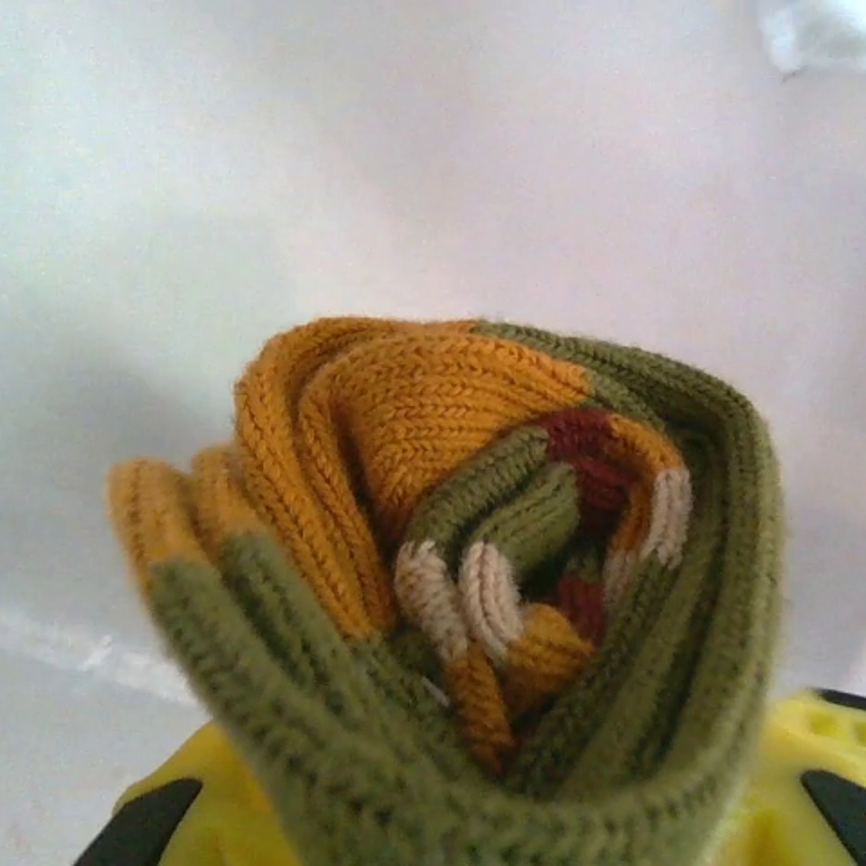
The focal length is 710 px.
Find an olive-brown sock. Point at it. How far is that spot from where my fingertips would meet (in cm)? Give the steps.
Where the fingertips would meet: at (499, 696), depth ≈ 9.4 cm
Olive-brown sock: at (488, 614), depth ≈ 6.7 cm
Forward = object depth - fingertip depth = 6.7 - 9.4 = -2.7 cm
Right of the fingertips ≈ -0.2 cm
Down from the fingertips ≈ -1.8 cm
Distance = sqrt(forward^2 + right^2 + down^2) = sqrt((-2.7)^2 + (-0.2)^2 + (-1.8)^2) = 3.3 cm
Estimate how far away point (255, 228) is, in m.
0.11
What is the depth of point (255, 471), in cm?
6.7
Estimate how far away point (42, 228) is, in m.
0.10
